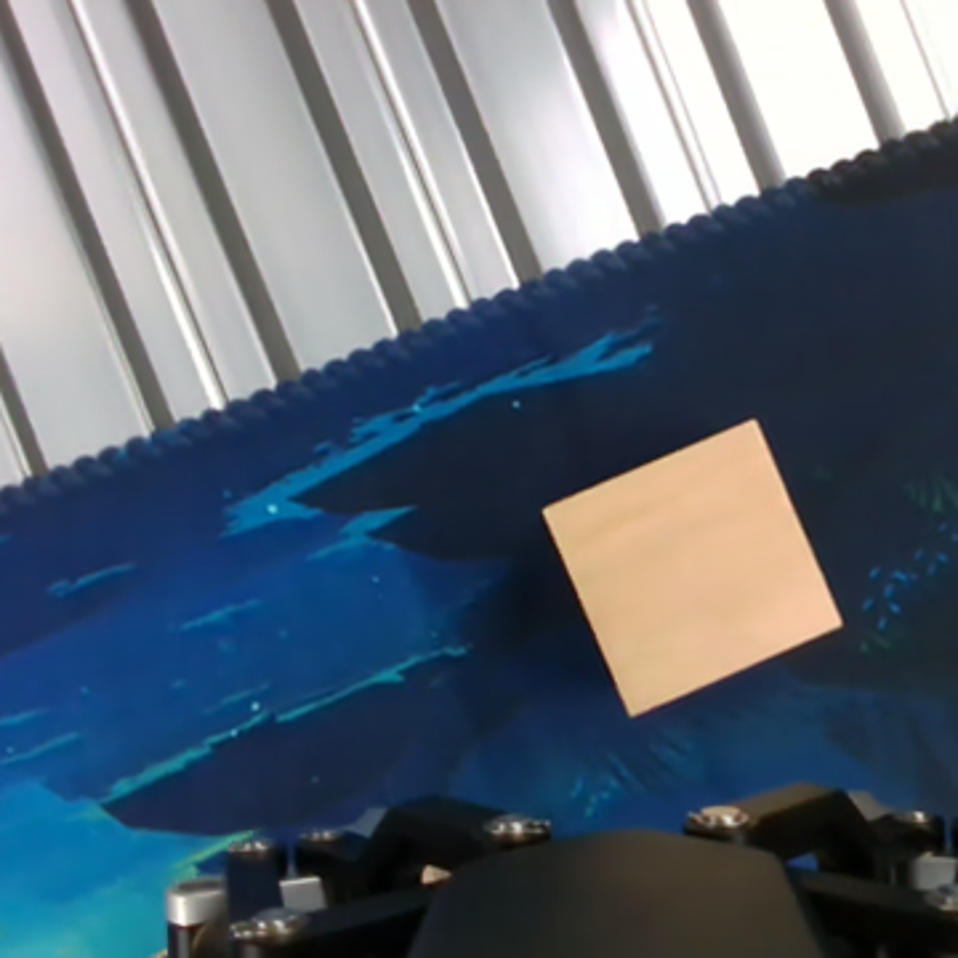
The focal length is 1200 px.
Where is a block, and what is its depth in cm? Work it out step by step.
Position in the image: (701, 586)
Endpoints: (585, 614), (798, 522)
Size in the image = sqrt((798 - 585)^2 + (614 - 522)^2) = 232 px
Actual size: about 6.0 cm
Distance from the camera = focal length * actual size / size in the image = 1200 * 6.0 / 232 = 31.0 cm
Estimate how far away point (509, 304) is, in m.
0.371
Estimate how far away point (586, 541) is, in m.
0.311
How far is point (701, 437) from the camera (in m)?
0.372
